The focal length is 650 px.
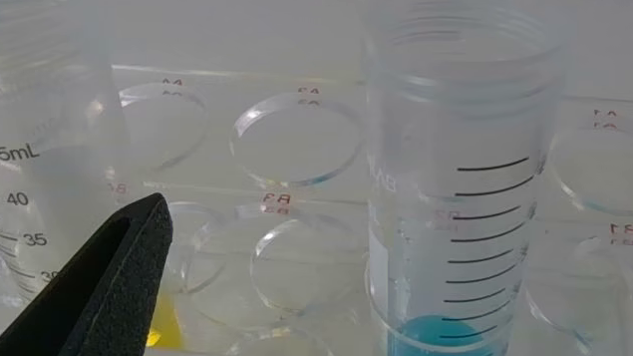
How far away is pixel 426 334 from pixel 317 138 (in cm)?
15.0

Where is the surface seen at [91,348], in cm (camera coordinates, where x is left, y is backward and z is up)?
(2.9, -8.4, -2.2)

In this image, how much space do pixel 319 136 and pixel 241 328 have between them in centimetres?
9.2

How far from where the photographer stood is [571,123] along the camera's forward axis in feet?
0.850

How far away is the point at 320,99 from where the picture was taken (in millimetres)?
279

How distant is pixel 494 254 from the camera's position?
10.6 centimetres

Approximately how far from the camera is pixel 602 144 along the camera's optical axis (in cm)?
25.0

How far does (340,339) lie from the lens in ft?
0.648

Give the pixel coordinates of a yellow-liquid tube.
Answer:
(37, 178)

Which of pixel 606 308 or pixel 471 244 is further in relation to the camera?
pixel 606 308

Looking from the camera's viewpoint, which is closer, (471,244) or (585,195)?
(471,244)

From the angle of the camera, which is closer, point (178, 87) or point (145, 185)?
point (145, 185)

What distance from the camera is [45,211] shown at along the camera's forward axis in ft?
0.418

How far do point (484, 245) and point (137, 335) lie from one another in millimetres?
57

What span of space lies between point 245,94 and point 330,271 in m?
0.102

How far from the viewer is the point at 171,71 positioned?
11.84 inches

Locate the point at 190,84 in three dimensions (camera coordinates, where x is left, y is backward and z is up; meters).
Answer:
(0.054, -0.294, 0.041)

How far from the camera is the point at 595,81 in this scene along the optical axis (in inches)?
10.85
